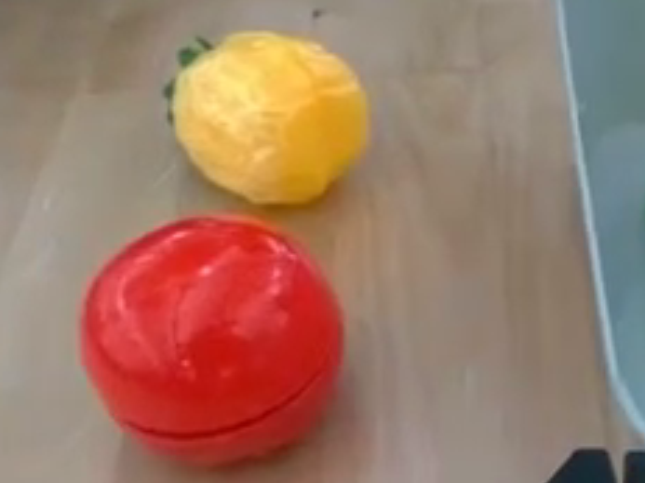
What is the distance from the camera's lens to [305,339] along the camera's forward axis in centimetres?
19.6

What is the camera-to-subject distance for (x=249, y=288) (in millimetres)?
197

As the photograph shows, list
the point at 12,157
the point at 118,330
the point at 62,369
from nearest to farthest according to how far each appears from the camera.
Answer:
the point at 118,330, the point at 62,369, the point at 12,157

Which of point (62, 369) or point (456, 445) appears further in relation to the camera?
point (62, 369)

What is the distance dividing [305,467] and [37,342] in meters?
0.087

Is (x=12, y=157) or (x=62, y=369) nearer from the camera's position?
(x=62, y=369)

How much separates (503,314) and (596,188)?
0.053m

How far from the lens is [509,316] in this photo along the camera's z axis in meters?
0.229

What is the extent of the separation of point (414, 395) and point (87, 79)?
0.191 metres

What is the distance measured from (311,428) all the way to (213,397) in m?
0.035

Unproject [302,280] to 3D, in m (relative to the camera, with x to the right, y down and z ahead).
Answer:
(-0.003, 0.009, 0.201)

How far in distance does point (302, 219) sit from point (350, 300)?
0.123 ft

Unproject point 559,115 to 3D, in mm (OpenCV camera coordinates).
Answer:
(76, -41, 287)

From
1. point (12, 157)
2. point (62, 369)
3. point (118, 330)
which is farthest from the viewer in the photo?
point (12, 157)

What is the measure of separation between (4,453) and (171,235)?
69 millimetres

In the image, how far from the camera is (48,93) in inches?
13.67

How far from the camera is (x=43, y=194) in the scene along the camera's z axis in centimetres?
30.5

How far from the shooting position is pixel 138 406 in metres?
0.192

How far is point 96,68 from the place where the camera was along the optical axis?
0.355 meters

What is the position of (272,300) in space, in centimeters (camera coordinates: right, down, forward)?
(-1.0, 1.3, 19.6)

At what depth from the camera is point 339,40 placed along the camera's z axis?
34.3 cm

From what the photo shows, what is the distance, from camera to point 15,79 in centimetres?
35.9

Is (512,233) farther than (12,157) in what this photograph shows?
No
